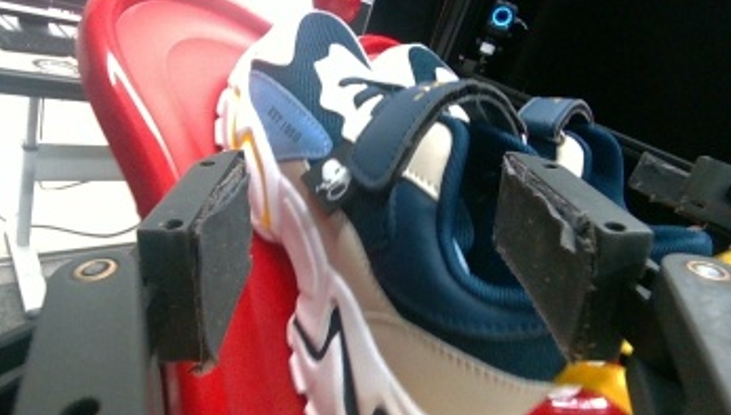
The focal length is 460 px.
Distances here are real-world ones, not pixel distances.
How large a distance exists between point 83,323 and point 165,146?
0.134 m

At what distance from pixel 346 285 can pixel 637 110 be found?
4.155 ft

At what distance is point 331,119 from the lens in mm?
179

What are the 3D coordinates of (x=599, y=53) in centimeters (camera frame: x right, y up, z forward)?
(62.6, 41.3, 123.4)

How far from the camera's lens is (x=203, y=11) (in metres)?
0.245

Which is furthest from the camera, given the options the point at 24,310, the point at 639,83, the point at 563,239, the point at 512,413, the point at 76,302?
the point at 24,310

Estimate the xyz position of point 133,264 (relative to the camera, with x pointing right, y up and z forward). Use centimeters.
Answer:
(-3.6, -0.9, 6.9)

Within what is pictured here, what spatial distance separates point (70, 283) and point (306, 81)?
14.6 centimetres

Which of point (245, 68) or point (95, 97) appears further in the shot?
point (245, 68)

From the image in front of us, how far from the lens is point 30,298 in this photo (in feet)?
4.361

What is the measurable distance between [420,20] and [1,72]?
1138 mm

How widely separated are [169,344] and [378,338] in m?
0.083

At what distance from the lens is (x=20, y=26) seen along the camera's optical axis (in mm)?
1216

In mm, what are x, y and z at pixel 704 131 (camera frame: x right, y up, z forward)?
(793, 178, 1092)

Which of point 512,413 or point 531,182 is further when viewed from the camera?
point 512,413

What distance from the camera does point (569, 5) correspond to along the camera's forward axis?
4.179ft

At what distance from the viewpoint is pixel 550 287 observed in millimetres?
88

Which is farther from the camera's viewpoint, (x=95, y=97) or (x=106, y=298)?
(x=95, y=97)

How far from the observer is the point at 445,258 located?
0.135m

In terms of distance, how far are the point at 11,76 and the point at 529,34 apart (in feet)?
4.220

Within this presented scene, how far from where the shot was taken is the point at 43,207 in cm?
169.9

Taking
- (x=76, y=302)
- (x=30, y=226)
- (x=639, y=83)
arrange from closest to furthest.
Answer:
1. (x=76, y=302)
2. (x=639, y=83)
3. (x=30, y=226)

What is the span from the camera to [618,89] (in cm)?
120.7
